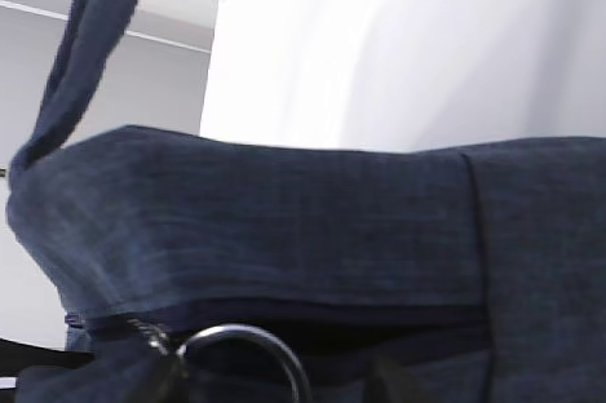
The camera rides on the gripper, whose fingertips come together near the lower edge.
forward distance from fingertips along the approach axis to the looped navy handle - 3.8 inches.
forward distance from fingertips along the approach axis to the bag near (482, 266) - 1.6 inches.
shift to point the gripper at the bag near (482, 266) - Right by 2.1 inches, then up by 0.3 inches.
